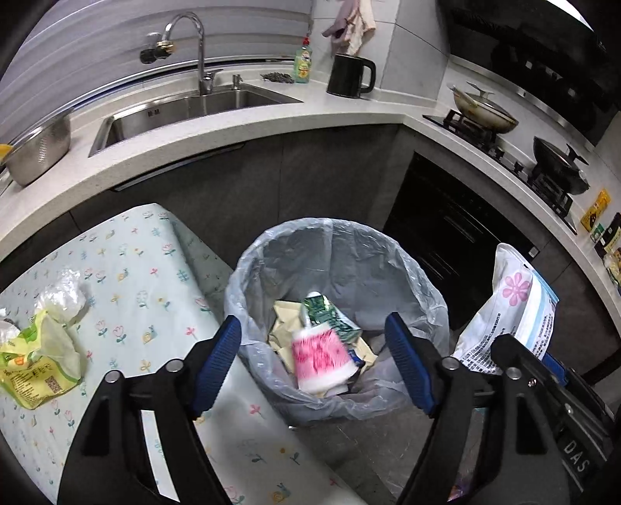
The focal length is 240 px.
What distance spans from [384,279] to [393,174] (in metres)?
0.695

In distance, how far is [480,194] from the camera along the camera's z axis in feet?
2.135

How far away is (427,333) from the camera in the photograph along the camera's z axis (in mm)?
259

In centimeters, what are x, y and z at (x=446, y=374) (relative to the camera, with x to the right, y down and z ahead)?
(4.6, 4.2, 6.5)

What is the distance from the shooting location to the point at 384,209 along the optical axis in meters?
1.034

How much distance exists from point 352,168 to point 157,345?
2.517ft

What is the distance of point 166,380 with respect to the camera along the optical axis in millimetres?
61

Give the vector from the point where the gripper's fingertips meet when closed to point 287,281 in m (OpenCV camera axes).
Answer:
(-0.040, 0.013, 0.264)

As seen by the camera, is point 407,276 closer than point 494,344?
No

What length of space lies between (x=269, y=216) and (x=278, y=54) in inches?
33.61

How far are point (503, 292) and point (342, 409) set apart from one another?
6.46 inches

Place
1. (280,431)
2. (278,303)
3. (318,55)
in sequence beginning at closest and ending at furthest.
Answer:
1. (280,431)
2. (278,303)
3. (318,55)

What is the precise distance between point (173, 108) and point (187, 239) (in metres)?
0.617

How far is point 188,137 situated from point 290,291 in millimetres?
345

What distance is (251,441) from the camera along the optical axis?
0.494ft

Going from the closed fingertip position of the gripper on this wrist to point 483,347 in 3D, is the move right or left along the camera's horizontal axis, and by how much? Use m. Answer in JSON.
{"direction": "right", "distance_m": 0.112}

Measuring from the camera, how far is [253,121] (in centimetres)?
43.6

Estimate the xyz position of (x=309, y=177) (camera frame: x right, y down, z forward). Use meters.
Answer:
(-0.006, -0.220, 0.680)

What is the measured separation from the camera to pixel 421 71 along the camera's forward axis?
80.4cm

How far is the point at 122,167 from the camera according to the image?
305mm

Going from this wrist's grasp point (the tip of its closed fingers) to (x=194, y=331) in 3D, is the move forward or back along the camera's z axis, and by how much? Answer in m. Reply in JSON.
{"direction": "forward", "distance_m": 0.079}

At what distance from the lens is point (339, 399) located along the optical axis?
18.9 centimetres

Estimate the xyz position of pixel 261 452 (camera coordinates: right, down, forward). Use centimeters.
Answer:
(-4.2, 16.7, 14.4)

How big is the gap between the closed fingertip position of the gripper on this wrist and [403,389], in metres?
0.150

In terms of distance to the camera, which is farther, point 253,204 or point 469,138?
point 469,138

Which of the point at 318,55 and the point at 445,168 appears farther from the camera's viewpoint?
the point at 318,55

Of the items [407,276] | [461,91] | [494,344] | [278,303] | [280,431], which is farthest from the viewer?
[461,91]
